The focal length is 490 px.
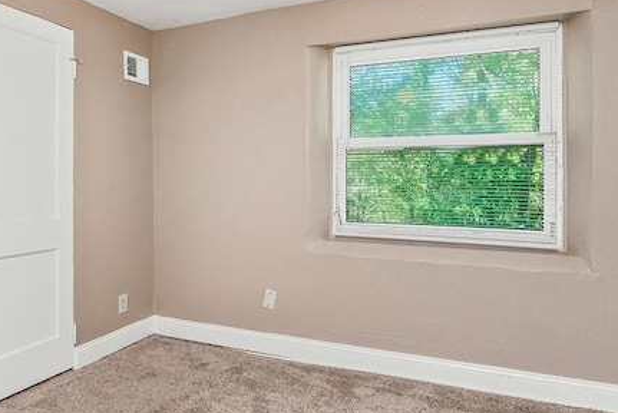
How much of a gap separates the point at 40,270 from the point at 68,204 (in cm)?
39

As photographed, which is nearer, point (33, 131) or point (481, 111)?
point (33, 131)

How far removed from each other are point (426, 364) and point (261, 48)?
83.6 inches

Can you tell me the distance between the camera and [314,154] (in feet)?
10.1

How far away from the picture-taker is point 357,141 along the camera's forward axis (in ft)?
10.4

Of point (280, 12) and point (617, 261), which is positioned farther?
point (280, 12)

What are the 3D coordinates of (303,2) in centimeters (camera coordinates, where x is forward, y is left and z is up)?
(295, 4, 125)

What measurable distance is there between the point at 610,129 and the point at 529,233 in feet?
2.21

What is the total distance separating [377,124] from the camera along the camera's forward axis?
122 inches

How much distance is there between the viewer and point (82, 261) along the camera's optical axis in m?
2.83

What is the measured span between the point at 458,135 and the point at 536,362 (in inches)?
49.1

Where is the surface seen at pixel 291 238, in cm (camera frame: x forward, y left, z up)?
(311, 12, -20)

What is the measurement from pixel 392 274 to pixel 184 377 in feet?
4.29

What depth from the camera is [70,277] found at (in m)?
2.73

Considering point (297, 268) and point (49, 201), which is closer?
point (49, 201)

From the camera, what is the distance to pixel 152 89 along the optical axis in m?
3.39

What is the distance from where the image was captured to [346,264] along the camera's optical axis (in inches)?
118

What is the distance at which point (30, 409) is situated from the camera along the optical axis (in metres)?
2.29

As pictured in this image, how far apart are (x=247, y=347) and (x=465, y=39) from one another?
230cm

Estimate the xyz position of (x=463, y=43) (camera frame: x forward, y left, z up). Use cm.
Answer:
(287, -88, 93)

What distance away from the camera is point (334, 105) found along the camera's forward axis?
10.4 feet
